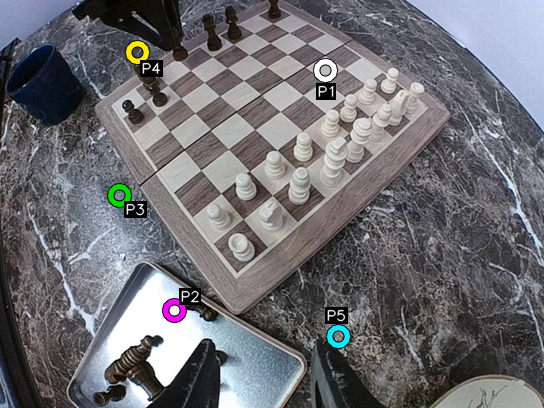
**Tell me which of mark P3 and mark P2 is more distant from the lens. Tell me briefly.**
Mark P3 is further.

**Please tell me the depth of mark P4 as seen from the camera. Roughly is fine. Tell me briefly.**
0.36 m.

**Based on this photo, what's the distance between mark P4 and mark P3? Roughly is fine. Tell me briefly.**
Close to 0.23 m.

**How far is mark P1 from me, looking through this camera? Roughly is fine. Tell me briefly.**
Somewhere near 0.28 m.

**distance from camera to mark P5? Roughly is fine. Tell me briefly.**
It's about 0.22 m away.

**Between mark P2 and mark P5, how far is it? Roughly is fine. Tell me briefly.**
Roughly 0.14 m in a straight line.

